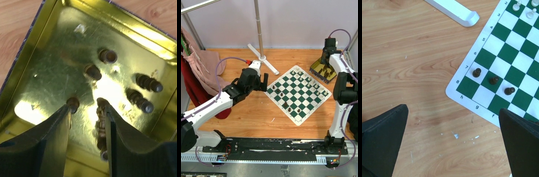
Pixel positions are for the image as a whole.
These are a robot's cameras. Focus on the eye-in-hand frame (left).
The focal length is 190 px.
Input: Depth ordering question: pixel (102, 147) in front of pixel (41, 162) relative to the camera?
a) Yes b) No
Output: b
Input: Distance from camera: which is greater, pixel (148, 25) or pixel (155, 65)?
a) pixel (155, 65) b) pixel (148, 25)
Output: a
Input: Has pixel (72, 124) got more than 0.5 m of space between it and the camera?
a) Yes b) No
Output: b
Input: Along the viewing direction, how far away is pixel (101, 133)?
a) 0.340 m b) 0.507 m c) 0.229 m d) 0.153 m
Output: c
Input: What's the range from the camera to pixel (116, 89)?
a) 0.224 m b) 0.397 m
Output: a
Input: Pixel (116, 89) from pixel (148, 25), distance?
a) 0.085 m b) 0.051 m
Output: a
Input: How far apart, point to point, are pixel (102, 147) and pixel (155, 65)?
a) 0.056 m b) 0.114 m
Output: b
